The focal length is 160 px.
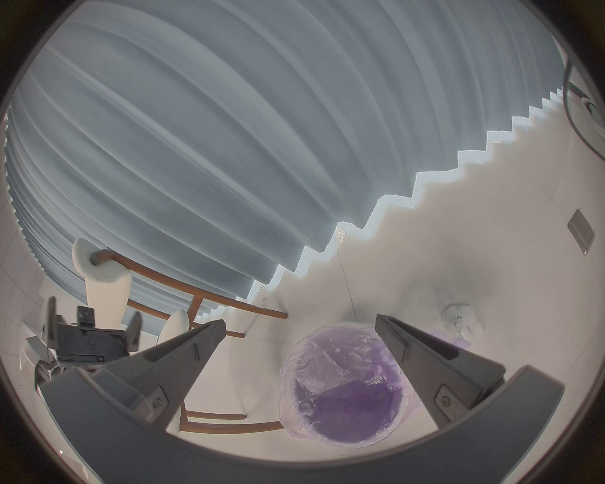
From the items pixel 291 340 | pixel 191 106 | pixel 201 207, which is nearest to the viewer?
pixel 191 106

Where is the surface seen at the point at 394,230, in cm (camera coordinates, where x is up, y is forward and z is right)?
(4.3, 55.7, 33.8)

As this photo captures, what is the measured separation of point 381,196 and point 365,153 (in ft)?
0.69

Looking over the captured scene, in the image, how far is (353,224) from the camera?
685mm

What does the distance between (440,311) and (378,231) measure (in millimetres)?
357

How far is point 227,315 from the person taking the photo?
3.315 ft

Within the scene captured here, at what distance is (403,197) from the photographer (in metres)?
0.59

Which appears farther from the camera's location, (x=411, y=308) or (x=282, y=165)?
(x=282, y=165)

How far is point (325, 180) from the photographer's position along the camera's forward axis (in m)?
0.45

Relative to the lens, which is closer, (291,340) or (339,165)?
(339,165)

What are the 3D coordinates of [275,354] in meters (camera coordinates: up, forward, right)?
(-0.470, 0.603, -0.113)

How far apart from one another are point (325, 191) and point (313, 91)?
0.966 ft

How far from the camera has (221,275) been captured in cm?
83.9

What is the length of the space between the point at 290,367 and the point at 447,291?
44.1 centimetres

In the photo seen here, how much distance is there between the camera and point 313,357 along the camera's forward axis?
0.24 m

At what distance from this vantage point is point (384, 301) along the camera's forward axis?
0.46 meters

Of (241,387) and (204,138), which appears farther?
(241,387)

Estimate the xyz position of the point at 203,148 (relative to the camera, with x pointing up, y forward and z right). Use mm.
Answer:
(244, 350, -257)

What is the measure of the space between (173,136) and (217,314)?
1.19 meters

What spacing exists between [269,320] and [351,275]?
17.51 inches

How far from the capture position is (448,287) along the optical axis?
1.141ft

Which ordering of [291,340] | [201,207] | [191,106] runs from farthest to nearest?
[291,340] → [201,207] → [191,106]

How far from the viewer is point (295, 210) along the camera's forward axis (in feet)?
1.88
